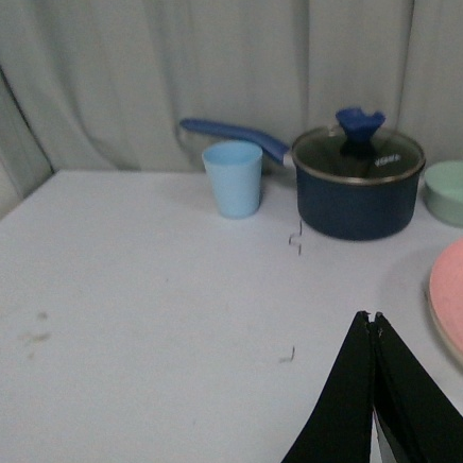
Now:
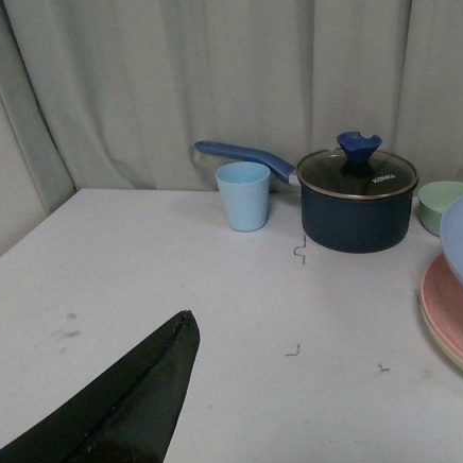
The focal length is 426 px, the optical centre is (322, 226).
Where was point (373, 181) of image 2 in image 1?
[375, 163]
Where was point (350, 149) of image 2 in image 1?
[351, 127]
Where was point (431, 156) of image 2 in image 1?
[438, 134]
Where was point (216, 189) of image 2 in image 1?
[204, 171]
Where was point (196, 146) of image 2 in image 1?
[182, 124]
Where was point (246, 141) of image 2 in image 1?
[236, 119]
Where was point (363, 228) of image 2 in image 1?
[365, 215]
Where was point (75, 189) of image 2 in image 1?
[52, 170]
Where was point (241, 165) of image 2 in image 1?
[231, 145]
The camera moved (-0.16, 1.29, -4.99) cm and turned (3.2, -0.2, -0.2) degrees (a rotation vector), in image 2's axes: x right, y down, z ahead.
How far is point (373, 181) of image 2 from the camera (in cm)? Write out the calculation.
In image 1: (375, 163)
Lens distortion: small
Corrected for the turn = (375, 163) rotated by (-3.2, 0.2, 0.2) degrees = (376, 187)
Shift in y = 187 - 181 = 6 px, too small to triangulate
Estimated depth ≈ 55.8 cm
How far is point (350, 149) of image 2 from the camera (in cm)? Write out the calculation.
In image 1: (351, 127)
Lens distortion: small
Corrected for the turn = (351, 127) rotated by (-3.2, 0.2, 0.2) degrees = (352, 152)
Shift in y = 152 - 149 = 3 px, too small to triangulate
Estimated depth ≈ 56.0 cm
